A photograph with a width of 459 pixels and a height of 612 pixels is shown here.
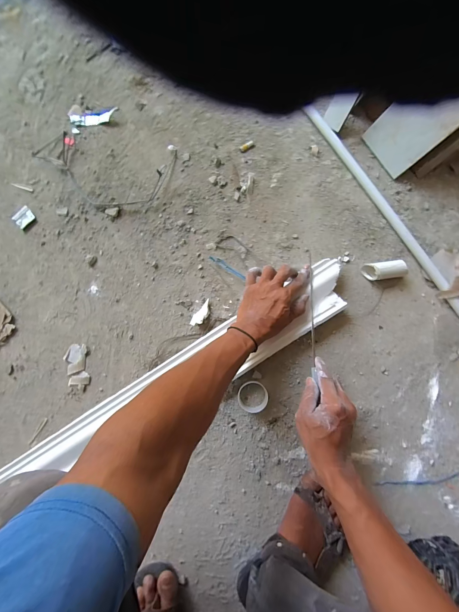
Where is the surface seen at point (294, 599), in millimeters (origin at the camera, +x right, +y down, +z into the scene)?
(76, 342, 307)

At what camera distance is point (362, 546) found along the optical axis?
311mm

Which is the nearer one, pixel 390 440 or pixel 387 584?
pixel 387 584

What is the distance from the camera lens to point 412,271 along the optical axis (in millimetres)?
514

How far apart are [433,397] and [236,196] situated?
543 millimetres

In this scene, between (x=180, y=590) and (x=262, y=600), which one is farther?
(x=180, y=590)

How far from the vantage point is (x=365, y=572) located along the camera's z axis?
30.1 centimetres

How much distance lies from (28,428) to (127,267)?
37.9 cm

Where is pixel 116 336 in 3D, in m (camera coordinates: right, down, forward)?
(-0.230, 0.061, 0.533)

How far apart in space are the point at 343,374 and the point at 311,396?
12.6 centimetres

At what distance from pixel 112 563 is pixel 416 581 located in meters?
0.320

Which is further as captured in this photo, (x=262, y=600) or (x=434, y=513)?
(x=434, y=513)

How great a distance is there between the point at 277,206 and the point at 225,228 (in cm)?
11.5

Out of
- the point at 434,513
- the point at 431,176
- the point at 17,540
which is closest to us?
the point at 17,540

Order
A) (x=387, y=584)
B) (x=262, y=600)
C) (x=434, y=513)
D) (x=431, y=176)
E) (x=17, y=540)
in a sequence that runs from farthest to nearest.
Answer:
(x=431, y=176), (x=434, y=513), (x=262, y=600), (x=387, y=584), (x=17, y=540)

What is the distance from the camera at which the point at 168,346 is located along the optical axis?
0.524 metres

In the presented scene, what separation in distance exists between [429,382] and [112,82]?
913mm

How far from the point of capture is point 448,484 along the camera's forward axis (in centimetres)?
47.6

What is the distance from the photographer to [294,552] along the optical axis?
0.402 m

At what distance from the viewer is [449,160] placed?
50.7 cm

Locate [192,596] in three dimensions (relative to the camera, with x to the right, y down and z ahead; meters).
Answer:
(-0.067, 0.532, 0.481)

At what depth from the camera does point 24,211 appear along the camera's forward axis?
564 millimetres

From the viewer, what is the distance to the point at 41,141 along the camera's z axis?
1.914 ft
